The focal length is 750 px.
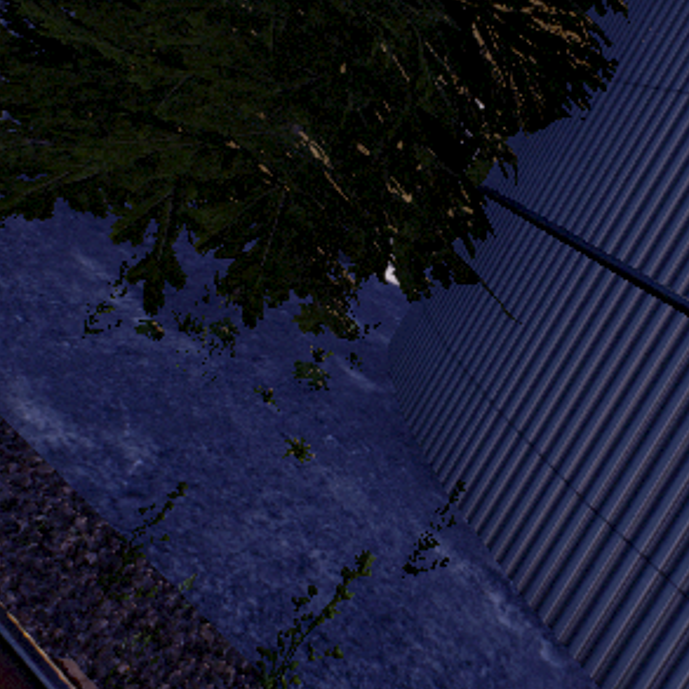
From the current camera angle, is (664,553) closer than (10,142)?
Yes

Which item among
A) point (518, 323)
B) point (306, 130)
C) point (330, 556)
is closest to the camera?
point (330, 556)

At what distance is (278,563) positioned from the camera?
5.29 meters

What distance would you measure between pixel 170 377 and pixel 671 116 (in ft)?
17.0

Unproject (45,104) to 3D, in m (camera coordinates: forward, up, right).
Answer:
(9.06, 2.88, -3.45)

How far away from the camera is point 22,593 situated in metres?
3.79

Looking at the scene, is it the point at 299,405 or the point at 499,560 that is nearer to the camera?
the point at 499,560

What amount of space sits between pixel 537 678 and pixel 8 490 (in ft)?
12.1

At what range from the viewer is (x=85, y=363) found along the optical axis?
252 inches

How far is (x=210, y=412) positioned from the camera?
264 inches

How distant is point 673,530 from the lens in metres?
5.65

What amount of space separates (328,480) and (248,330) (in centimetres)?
288

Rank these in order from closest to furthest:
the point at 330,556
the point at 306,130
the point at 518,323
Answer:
1. the point at 330,556
2. the point at 306,130
3. the point at 518,323

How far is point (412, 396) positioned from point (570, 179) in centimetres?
316

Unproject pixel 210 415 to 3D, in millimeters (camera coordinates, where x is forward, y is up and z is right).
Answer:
(6671, -530, -1069)

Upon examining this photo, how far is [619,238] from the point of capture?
671 cm

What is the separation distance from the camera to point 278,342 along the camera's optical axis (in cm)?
921

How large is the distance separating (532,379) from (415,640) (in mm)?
2803

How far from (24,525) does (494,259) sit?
5.77 meters

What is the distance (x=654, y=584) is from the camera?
569 cm

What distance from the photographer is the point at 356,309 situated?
12.7m

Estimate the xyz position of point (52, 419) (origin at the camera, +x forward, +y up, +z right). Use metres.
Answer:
(5.47, -0.44, -1.90)

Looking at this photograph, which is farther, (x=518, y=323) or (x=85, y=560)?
(x=518, y=323)
